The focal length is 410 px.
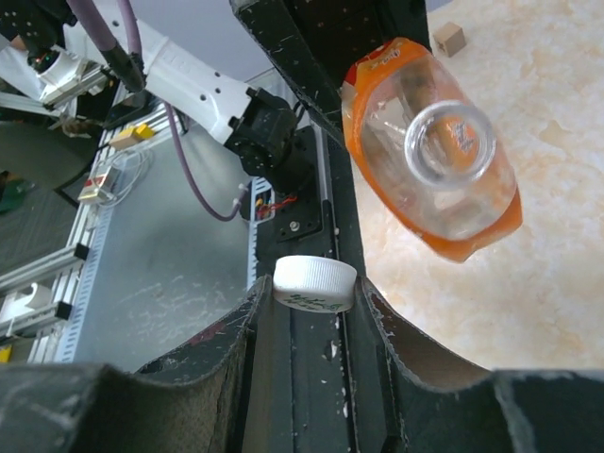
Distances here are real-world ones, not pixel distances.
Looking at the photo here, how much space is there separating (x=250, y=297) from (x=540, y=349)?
0.334m

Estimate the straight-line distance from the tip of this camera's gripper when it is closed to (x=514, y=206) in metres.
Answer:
0.100

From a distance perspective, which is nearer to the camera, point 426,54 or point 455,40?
point 426,54

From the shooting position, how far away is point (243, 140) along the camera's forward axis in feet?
1.617

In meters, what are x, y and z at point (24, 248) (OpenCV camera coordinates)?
(-1.927, 0.155, 2.936)

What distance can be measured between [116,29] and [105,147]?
0.641 m

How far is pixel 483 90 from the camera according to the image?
519mm

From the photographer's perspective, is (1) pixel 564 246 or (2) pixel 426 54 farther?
(1) pixel 564 246

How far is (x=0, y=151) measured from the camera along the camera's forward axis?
73.14 inches

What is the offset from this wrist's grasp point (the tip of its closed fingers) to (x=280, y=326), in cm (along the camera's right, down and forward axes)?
(-3.1, 9.9, 34.9)

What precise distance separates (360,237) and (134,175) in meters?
0.559

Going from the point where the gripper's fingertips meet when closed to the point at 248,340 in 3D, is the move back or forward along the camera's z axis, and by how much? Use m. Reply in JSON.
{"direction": "back", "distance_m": 0.057}

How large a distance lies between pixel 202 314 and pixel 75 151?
179.4cm

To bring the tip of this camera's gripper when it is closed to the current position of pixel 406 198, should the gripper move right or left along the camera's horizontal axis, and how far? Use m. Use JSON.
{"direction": "right", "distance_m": 0.040}

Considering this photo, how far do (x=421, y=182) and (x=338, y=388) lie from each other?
327 millimetres

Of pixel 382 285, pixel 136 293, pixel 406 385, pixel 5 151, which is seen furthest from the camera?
pixel 5 151

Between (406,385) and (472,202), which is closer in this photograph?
(406,385)

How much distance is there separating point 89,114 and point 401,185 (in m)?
1.547

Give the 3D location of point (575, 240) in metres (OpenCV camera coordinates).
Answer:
(0.264, 0.013, 0.376)

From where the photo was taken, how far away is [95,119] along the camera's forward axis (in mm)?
1434

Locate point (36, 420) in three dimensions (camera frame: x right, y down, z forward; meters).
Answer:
(-0.020, 0.015, 0.032)

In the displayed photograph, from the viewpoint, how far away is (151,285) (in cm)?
66.5

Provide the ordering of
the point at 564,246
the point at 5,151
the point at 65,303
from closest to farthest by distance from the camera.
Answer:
1. the point at 564,246
2. the point at 65,303
3. the point at 5,151

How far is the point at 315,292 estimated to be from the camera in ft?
0.432

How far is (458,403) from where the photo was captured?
43 millimetres

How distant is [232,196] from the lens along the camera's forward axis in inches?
26.42

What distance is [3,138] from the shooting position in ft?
6.003
